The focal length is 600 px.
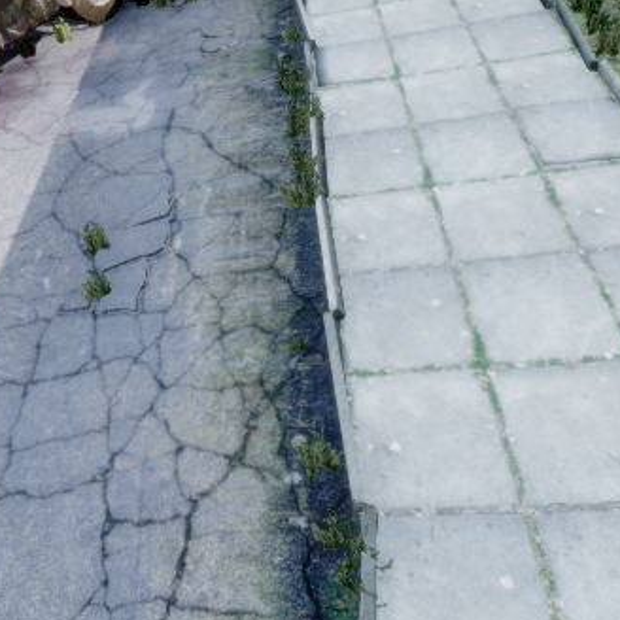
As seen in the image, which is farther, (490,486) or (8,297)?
(8,297)

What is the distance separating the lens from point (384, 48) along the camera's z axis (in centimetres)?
762

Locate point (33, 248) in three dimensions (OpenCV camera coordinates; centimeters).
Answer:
(-298, -66, 612)

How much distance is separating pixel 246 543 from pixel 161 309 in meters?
2.14

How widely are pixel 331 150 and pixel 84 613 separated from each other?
4726mm

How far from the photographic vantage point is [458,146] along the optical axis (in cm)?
631

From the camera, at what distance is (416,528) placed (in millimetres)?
4186

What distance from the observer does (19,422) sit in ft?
16.0

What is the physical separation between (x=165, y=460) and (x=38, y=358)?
163cm

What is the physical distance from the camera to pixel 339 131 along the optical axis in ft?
22.0

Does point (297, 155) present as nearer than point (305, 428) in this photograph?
No

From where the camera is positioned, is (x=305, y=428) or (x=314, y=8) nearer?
(x=305, y=428)

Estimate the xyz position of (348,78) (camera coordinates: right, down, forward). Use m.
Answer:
(0.46, -2.88, 7.26)

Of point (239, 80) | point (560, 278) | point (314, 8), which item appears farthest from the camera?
point (314, 8)

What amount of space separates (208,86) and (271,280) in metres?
3.61

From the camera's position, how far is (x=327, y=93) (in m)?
7.19

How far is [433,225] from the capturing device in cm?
569

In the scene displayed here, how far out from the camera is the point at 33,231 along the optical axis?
6286 millimetres

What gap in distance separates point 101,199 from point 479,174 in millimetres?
3999

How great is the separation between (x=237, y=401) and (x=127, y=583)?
1404 mm

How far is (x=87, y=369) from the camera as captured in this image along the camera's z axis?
5119 mm

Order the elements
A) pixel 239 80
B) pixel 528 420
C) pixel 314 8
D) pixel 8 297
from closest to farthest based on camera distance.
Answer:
pixel 528 420
pixel 8 297
pixel 239 80
pixel 314 8

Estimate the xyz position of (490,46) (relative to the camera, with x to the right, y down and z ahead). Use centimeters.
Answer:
(217, -324, 736)
